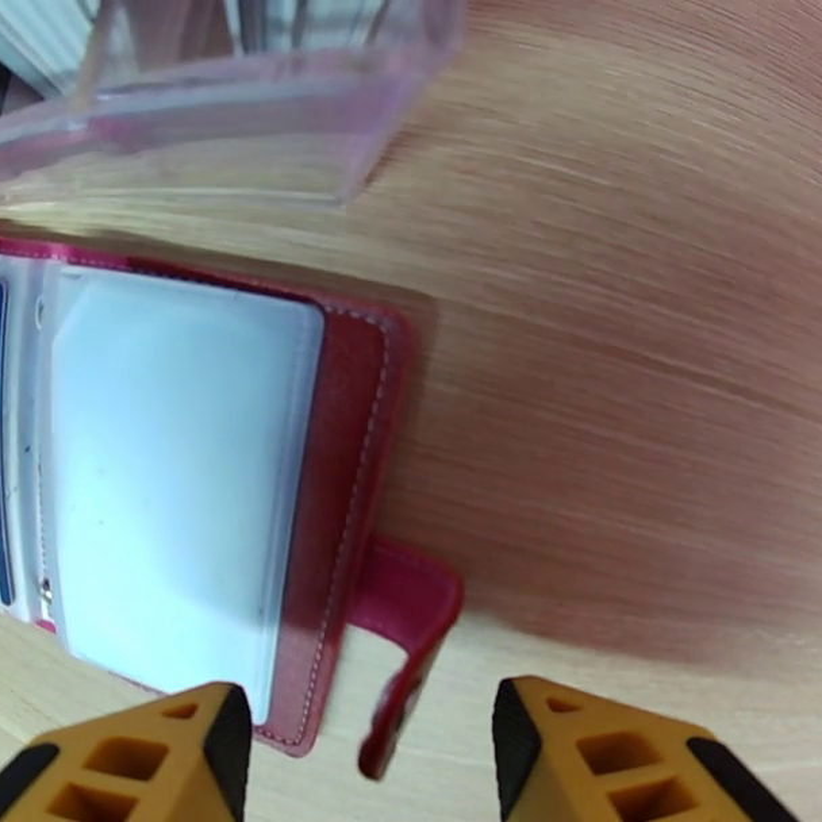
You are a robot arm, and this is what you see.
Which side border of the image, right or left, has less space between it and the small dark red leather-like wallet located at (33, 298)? Left.
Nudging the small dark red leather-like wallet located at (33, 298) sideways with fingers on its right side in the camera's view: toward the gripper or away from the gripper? Away from the gripper.
